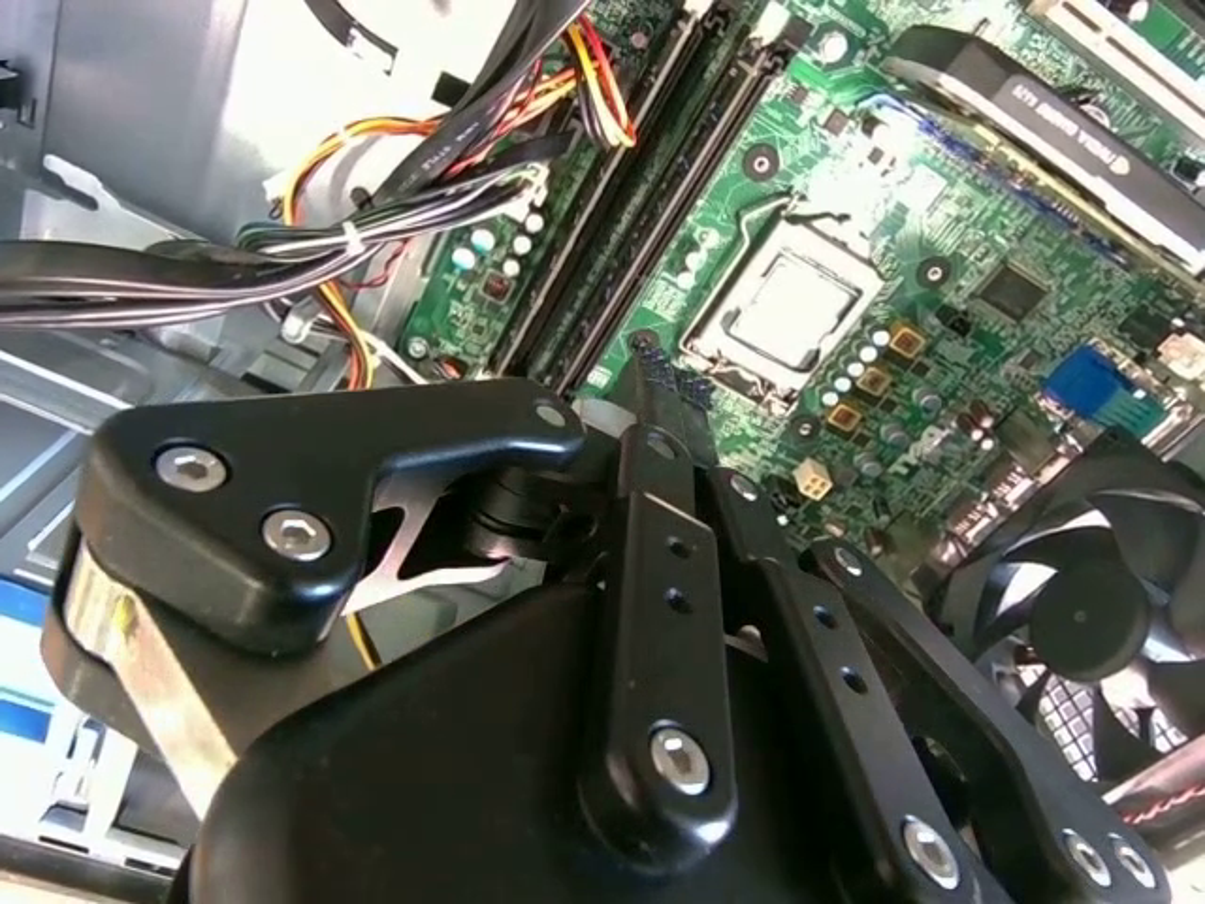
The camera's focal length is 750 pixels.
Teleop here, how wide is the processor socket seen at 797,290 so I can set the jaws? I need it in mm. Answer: 47 millimetres
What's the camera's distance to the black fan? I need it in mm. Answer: 225 millimetres
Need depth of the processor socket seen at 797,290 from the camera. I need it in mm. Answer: 259 millimetres
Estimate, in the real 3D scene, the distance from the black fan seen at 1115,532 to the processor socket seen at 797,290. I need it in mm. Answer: 124 millimetres
